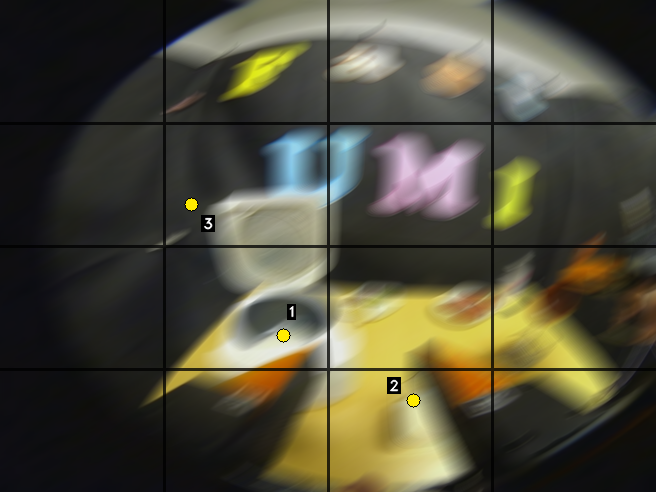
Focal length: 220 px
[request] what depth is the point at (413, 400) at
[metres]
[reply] 0.303
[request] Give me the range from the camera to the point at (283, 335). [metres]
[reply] 0.498
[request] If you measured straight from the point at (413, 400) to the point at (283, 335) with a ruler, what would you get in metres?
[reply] 0.346
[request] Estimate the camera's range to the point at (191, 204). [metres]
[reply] 0.821
